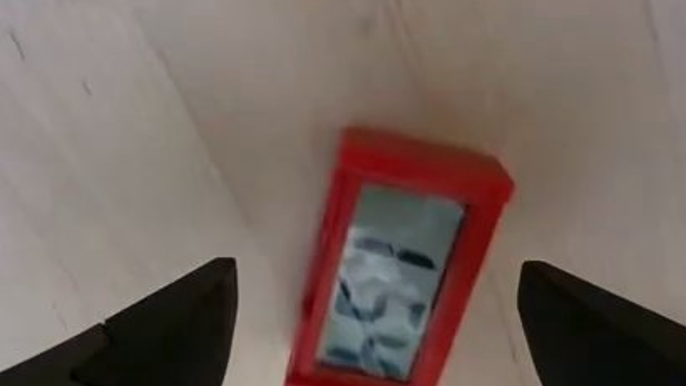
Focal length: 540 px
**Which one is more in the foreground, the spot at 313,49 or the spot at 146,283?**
The spot at 313,49.

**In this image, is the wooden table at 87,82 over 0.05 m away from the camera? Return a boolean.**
True

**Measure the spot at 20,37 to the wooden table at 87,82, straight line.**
0.016 m.

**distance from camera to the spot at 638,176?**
0.122 m.

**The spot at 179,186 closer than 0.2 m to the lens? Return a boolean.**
True

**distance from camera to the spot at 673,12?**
0.109 m.

